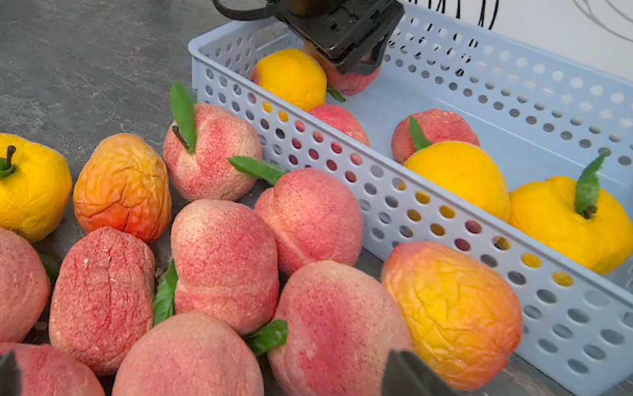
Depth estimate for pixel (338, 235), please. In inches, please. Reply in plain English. That's 10.9 inches.
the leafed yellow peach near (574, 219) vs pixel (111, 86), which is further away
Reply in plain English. Pixel (111, 86) sits farther back.
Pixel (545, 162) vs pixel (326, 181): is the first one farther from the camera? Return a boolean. True
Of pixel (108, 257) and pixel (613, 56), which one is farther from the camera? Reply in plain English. Pixel (613, 56) is more distant.
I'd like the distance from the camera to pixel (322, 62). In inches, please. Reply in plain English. Looks like 15.9 inches.
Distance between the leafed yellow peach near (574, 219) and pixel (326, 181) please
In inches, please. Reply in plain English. Around 6.1 inches.
